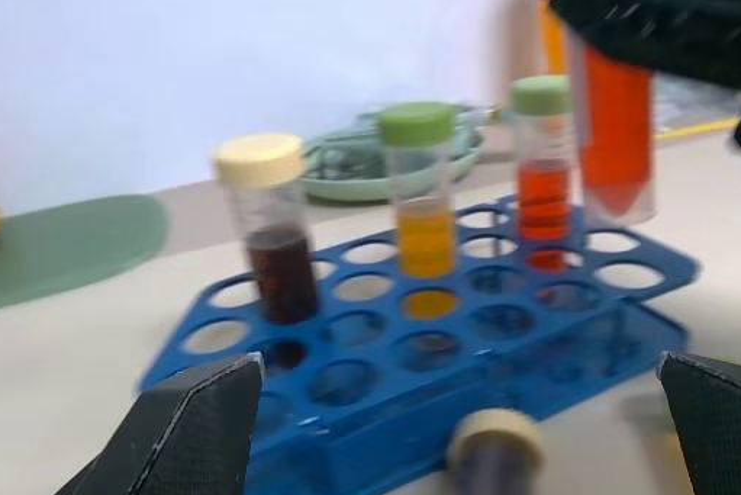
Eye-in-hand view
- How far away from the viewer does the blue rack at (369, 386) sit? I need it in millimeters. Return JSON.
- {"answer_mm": 214}
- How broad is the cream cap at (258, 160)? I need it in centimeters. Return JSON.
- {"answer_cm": 3.3}
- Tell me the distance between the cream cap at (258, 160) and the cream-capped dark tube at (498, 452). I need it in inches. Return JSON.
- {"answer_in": 5.3}
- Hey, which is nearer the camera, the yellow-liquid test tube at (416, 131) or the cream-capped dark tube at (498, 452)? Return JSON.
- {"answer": "cream-capped dark tube"}
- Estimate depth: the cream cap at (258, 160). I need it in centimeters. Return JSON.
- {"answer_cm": 21.3}
